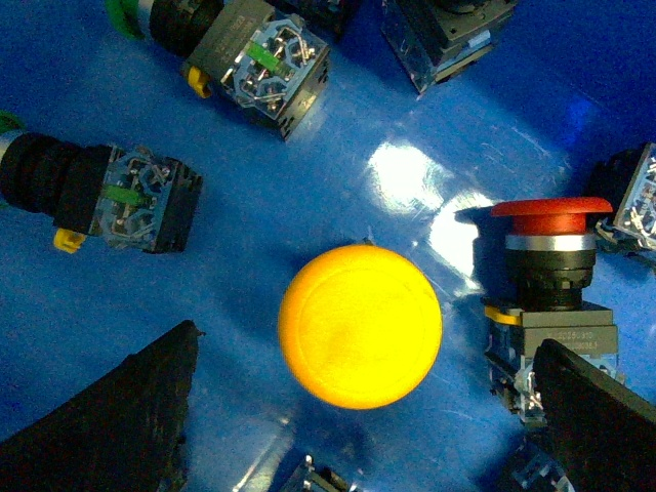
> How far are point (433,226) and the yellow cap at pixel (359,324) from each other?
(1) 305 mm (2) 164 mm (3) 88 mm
3
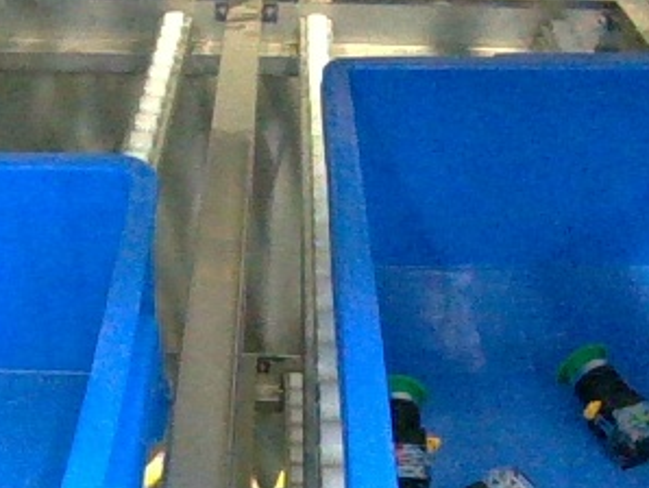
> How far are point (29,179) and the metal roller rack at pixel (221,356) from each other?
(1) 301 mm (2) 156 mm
2
